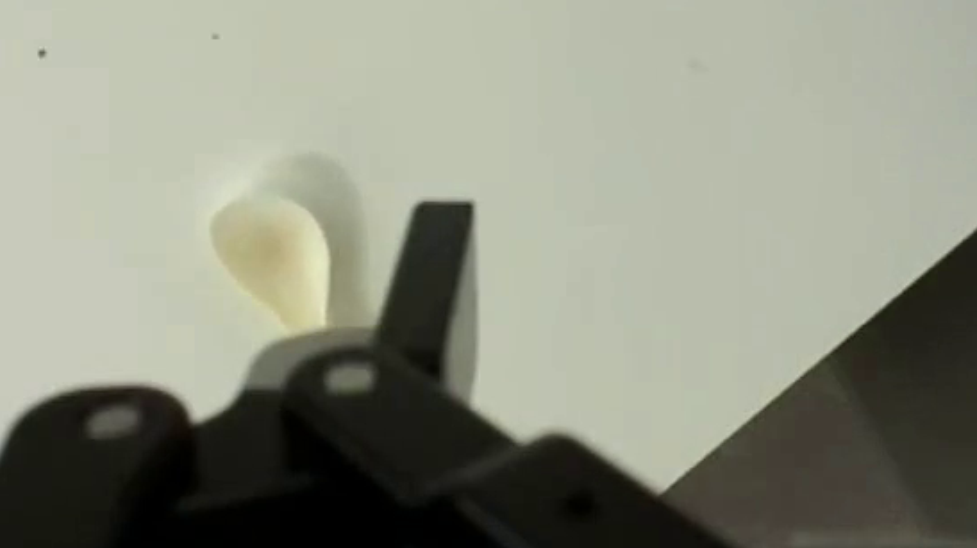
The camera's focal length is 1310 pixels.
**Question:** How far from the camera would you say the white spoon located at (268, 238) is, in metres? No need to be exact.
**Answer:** 0.42 metres

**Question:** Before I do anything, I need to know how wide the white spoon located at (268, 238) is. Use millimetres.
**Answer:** 46 millimetres

